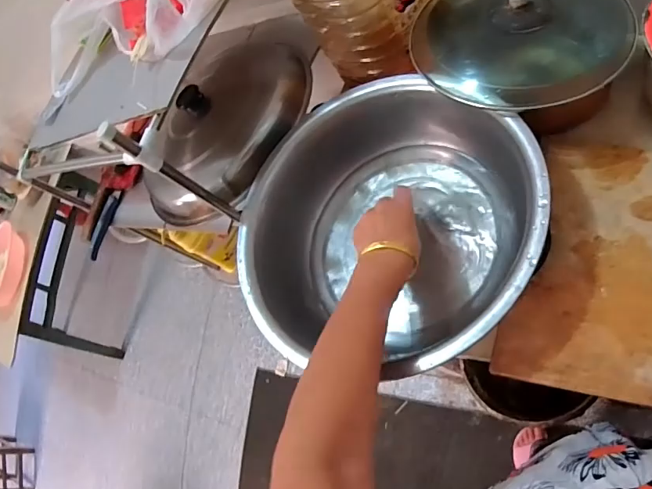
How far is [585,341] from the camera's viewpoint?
0.423m

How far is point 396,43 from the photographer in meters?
0.582

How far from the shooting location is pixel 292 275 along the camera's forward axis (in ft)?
1.921

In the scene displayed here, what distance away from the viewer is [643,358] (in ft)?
1.274

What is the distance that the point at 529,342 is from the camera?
0.451m

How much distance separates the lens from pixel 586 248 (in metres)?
0.459

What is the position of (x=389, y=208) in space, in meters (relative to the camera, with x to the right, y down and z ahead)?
(0.066, -0.038, 0.506)

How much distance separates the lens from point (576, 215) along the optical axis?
18.96 inches

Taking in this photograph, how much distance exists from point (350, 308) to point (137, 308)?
5.354 feet

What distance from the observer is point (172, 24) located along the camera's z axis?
46.9 centimetres

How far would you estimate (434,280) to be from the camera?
1.840 ft

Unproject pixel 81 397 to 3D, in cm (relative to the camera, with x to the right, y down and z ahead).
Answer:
(-105.1, 53.3, 172.6)

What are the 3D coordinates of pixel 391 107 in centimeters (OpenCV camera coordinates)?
(6.9, -16.2, 55.5)
